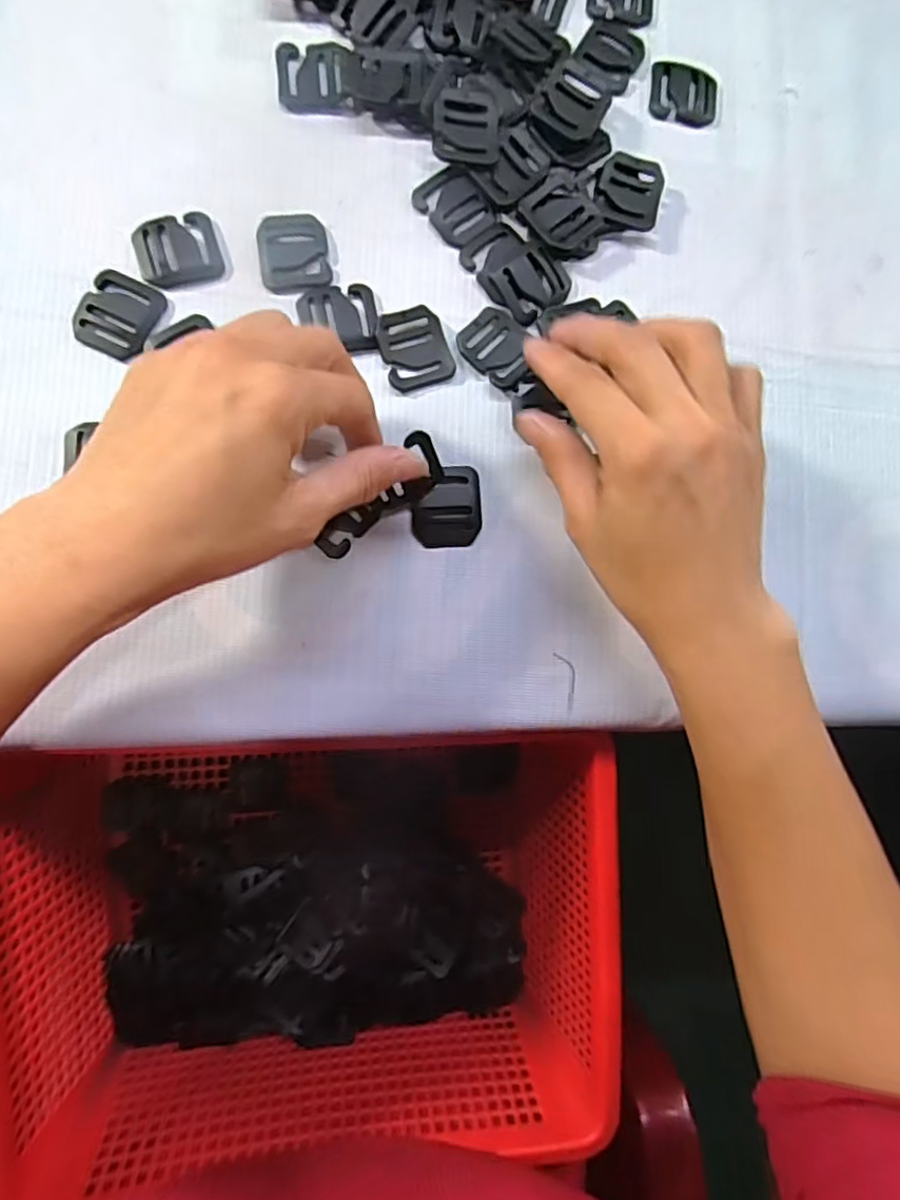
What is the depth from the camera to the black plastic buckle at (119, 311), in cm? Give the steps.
Edge pixels: (141, 281), (101, 354)
Real size parallel to the image plane ≈ 3.6 cm
Apparent size = √((141 − 101)² + (354 − 281)²) = 83 px
Focal length ≈ 640 px
Depth = focal length × real size / apparent size = 640 × 3.6 / 83 = 27.8 cm
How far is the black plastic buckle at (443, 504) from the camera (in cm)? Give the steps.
Edge pixels: (446, 467), (446, 549)
Real size parallel to the image plane ≈ 3.6 cm
Apparent size = 549 − 467 = 82 px
Depth = focal length × real size / apparent size = 640 × 3.6 / 82 = 28.1 cm
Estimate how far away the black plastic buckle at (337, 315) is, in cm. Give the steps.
Edge pixels: (297, 315), (378, 315)
Real size parallel to the image plane ≈ 3.7 cm
Apparent size = 378 − 297 = 81 px
Depth = focal length × real size / apparent size = 640 × 3.7 / 81 = 29.2 cm
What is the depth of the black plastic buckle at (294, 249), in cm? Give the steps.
Edge pixels: (294, 214), (294, 294)
Real size parallel to the image plane ≈ 3.7 cm
Apparent size = 294 − 214 = 80 px
Depth = focal length × real size / apparent size = 640 × 3.7 / 80 = 29.6 cm
